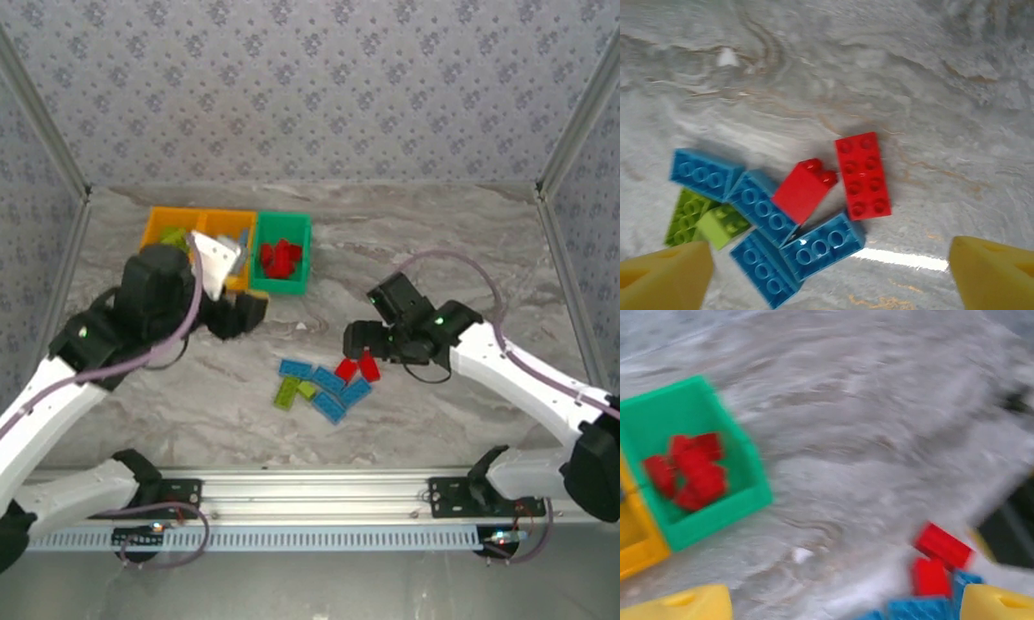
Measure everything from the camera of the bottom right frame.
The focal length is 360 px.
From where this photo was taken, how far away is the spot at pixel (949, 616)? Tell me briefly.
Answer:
About 36.8 cm from the camera.
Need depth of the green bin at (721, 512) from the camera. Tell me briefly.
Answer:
Maybe 39.7 cm.
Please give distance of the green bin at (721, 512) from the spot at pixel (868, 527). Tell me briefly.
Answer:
They're about 17.3 cm apart.
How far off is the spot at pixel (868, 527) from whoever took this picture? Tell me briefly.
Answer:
Close to 44.3 cm.
